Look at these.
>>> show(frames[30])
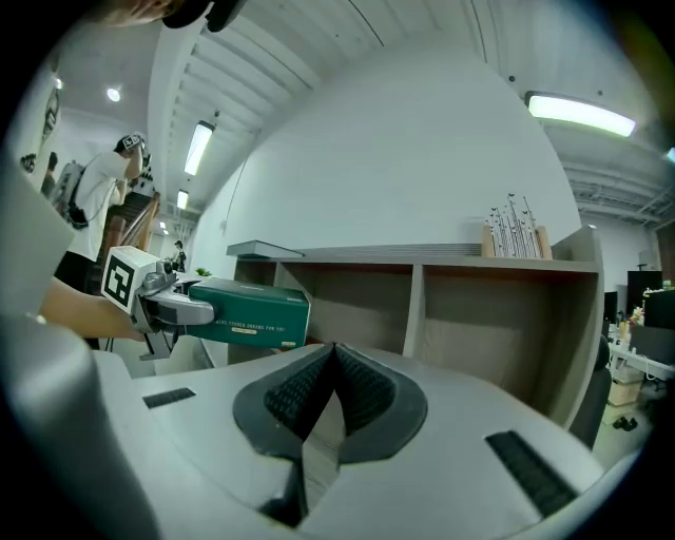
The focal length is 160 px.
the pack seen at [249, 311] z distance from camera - 0.172 metres.
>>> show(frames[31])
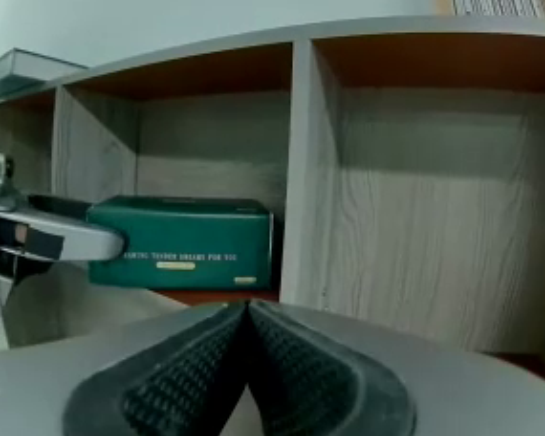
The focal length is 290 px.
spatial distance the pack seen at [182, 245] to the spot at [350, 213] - 0.177 metres.
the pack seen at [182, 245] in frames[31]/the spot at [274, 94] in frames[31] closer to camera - The pack seen at [182, 245] in frames[31].
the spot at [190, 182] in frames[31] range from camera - 0.385 metres.
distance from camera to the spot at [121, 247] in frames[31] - 0.209 metres.
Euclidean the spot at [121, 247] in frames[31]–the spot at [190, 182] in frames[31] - 0.190 metres.
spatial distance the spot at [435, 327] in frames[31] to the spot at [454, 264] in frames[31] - 0.073 metres.
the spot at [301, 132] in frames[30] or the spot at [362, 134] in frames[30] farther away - The spot at [301, 132] in frames[30].
